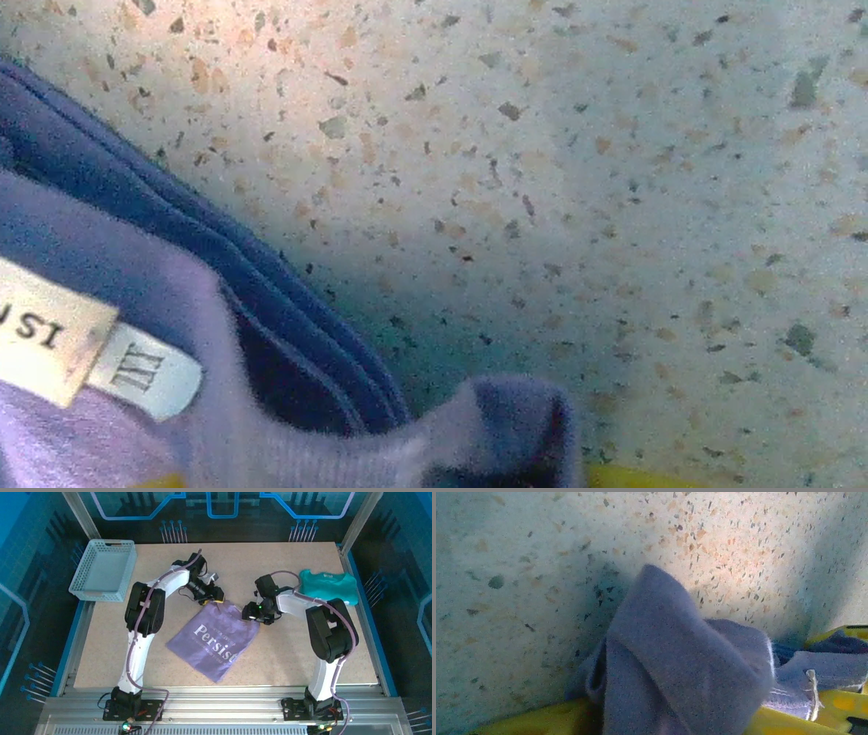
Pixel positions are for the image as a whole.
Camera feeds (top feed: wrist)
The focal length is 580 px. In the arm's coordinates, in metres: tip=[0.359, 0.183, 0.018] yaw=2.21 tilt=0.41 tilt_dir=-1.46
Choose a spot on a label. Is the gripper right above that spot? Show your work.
Label: pixel (35, 334)
Spot straight below the gripper: (410, 486)
Offset right in the picture: about -0.057 m
Offset up in the picture: about 0.026 m
Picture right, in the arm's axes = (cos(yaw), sin(yaw)) = (cos(2.21), sin(2.21)) = (-0.597, 0.803)
Picture up, in the arm's axes = (-sin(yaw), cos(yaw)) = (-0.803, -0.597)
Move = offset right * picture right + offset up * picture up = -0.057 * (-0.597, 0.803) + 0.026 * (-0.803, -0.597) = (0.013, -0.061) m
Goal = tip + move = (0.359, 0.183) + (0.013, -0.061) = (0.372, 0.122) m
Length of the move = sqrt(0.013^2 + (-0.061)^2) = 0.062 m
Lined up (within 0.02 m)? 0.062 >= 0.02, so no
